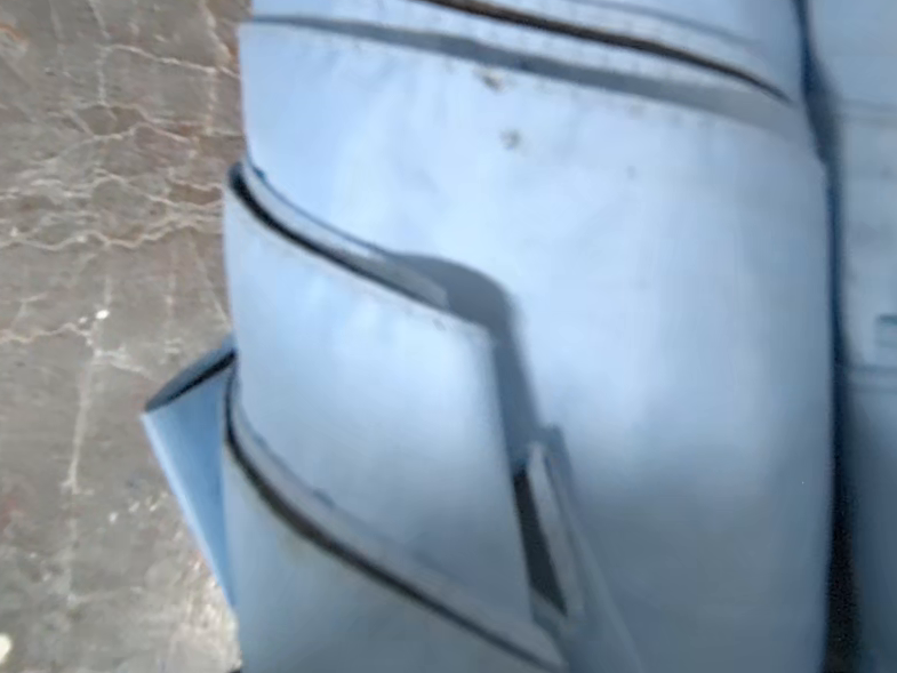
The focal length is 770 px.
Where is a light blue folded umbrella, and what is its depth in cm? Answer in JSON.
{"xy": [526, 294], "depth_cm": 7.1}
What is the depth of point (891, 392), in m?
0.075
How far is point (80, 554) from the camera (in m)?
0.122
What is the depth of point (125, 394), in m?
0.120
